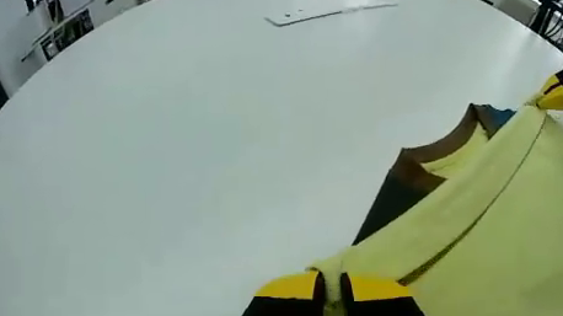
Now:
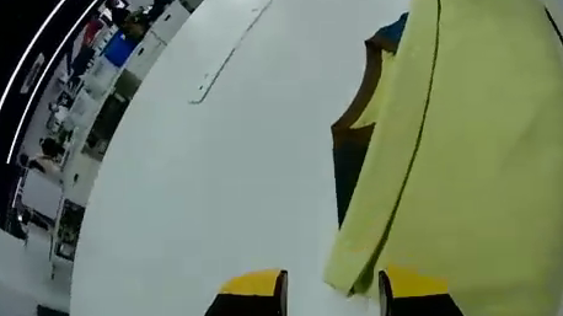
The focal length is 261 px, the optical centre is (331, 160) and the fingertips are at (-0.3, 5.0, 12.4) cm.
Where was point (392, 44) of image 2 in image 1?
[490, 126]
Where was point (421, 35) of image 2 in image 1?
[516, 140]
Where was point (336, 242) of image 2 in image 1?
[346, 253]
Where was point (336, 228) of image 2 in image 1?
[348, 242]
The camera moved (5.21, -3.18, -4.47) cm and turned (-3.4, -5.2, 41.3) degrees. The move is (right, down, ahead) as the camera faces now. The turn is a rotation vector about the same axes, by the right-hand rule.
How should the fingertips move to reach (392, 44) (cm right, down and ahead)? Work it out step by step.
In image 1: (490, 126)
Lens distortion: too large to triangulate
Depth by eye ≈ 26.7 cm
Right of the camera ≈ 6.9 cm
Down from the camera ≈ -13.0 cm
From the fingertips = (right, down, depth) − fingertips = (6.9, -13.0, 26.7) − (-0.3, 5.0, 12.4) = (7.2, -18.0, 14.3) cm
Is that point where the fingertips would close? no
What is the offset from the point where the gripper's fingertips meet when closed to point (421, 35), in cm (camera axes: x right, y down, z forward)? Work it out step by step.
In image 1: (516, 140)
Lens distortion: too large to triangulate
Depth by eye ≈ 25.9 cm
Right of the camera ≈ 10.2 cm
Down from the camera ≈ -14.3 cm
From the fingertips = (right, down, depth) − fingertips = (10.2, -14.3, 25.9) − (-0.3, 5.0, 12.4) = (10.5, -19.3, 13.5) cm
Is that point where the fingertips would close? no
